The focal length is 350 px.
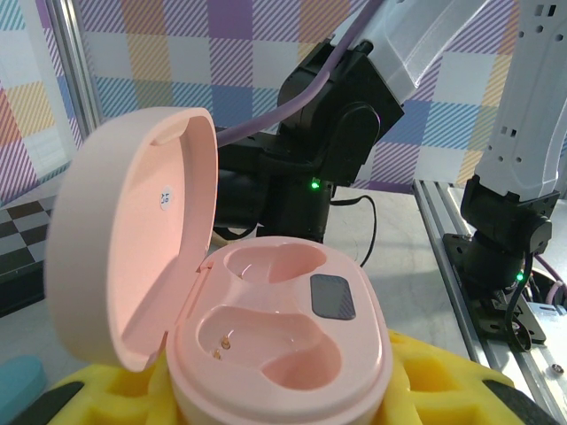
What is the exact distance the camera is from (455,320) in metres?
0.404

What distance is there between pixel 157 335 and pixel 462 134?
735 mm

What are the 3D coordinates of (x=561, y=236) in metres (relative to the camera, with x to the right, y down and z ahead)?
(0.469, 0.038, 0.571)

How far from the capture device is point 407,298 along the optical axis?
431 millimetres

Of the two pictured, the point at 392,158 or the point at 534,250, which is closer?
the point at 534,250

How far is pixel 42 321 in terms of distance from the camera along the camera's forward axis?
0.379 m

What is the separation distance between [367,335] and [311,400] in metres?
0.021

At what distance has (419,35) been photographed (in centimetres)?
22.3

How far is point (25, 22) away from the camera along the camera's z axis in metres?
0.628

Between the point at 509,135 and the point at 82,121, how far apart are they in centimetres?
81.4

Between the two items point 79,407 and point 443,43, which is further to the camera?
point 443,43

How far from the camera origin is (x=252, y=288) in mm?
90

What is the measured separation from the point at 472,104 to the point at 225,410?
736 millimetres

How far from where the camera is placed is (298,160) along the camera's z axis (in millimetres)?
242

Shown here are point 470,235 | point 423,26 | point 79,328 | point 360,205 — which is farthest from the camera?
point 360,205

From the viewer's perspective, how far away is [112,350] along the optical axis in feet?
0.204

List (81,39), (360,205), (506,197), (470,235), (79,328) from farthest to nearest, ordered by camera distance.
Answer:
(81,39)
(360,205)
(470,235)
(506,197)
(79,328)

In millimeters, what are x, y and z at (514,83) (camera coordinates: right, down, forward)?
(229, -126, 334)

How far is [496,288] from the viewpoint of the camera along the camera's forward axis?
16.85 inches

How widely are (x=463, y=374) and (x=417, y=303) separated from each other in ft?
1.256

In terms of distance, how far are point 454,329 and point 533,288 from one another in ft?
0.527

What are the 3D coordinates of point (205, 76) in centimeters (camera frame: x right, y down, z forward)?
(-14.9, -28.2, 71.3)

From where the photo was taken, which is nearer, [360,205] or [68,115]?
[360,205]
